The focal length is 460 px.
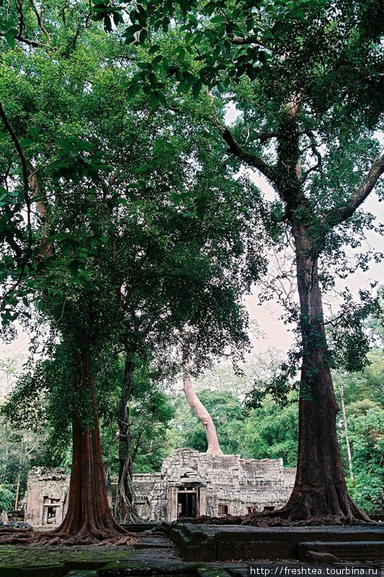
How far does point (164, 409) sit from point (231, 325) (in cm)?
665

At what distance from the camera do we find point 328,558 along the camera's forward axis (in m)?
4.92

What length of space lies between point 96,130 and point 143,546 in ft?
26.2

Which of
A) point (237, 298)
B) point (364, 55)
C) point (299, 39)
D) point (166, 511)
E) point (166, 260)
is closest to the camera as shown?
point (364, 55)

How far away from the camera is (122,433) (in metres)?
15.5

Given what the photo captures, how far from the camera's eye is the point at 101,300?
8523 millimetres

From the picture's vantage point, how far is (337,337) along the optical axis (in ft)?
34.3

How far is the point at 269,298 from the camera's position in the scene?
12109 mm

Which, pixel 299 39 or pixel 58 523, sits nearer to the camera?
pixel 299 39

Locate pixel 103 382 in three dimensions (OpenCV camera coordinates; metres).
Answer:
(-2.39, 2.53, 12.30)

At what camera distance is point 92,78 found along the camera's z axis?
9.63 m

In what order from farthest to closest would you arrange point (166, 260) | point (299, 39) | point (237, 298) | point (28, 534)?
point (237, 298)
point (166, 260)
point (28, 534)
point (299, 39)

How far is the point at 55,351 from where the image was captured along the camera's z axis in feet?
31.6

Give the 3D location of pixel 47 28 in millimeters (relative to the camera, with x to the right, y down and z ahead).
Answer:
(-3634, -6518, 11461)

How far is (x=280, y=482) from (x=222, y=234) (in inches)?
595

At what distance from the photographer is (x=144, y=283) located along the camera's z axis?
40.2 ft

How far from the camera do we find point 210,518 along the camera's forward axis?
392 inches

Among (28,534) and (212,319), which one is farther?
(212,319)

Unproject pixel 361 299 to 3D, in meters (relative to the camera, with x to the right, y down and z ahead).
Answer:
(3.56, 0.23, 9.59)

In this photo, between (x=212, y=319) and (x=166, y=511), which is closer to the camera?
(x=212, y=319)

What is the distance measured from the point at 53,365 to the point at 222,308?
5.15 meters

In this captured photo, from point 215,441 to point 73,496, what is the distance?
17955mm

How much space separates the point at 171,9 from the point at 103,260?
22.8 ft
